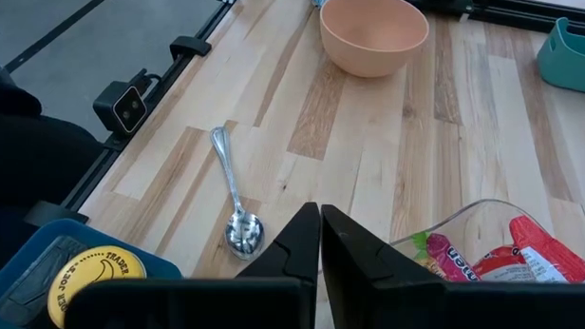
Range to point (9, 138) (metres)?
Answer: 0.42 metres
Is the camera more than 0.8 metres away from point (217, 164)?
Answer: nope
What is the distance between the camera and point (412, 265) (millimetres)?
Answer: 63 millimetres
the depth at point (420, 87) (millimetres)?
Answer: 457 millimetres
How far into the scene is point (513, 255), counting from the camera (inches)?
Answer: 8 inches
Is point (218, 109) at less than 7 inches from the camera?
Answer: nope
